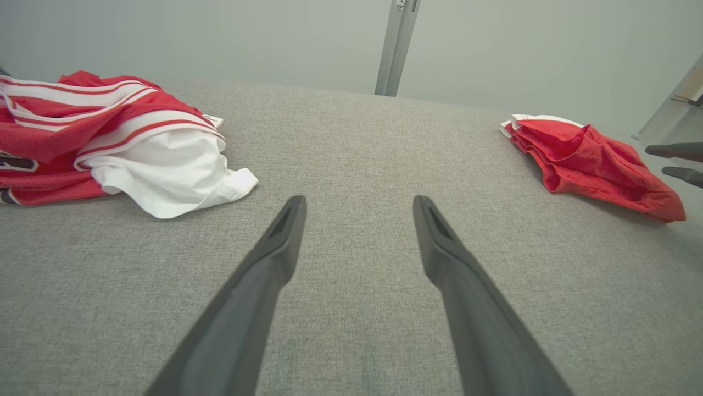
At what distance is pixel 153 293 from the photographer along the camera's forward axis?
15.4 centimetres

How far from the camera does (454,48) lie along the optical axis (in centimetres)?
68.1

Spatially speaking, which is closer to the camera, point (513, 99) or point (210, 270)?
point (210, 270)

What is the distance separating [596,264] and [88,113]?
0.447 meters

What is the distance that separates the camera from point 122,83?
0.235m

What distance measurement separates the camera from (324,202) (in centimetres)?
22.3

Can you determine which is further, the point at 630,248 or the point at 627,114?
the point at 627,114

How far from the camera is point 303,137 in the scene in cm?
28.9

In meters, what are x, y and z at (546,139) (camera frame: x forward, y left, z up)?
(0.301, -0.223, 0.058)

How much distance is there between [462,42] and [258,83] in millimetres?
548

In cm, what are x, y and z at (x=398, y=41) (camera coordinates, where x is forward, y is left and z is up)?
(66.3, -11.6, 37.0)

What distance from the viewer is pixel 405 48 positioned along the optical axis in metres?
0.672

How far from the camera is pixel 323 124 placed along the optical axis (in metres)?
0.317

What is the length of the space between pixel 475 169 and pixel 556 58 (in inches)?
26.78

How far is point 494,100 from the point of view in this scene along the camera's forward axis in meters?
0.782

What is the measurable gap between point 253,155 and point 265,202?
0.063 m

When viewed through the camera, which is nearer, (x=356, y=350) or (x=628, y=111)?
(x=356, y=350)

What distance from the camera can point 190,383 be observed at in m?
0.051

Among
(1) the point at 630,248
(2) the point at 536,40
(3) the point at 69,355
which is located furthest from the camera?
(2) the point at 536,40

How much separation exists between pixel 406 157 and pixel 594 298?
7.82 inches

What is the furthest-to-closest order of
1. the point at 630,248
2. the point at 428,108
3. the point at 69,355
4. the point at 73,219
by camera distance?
the point at 428,108 → the point at 630,248 → the point at 73,219 → the point at 69,355

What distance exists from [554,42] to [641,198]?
0.619 m

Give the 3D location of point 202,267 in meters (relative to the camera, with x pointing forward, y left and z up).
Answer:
(0.169, 0.096, -0.050)
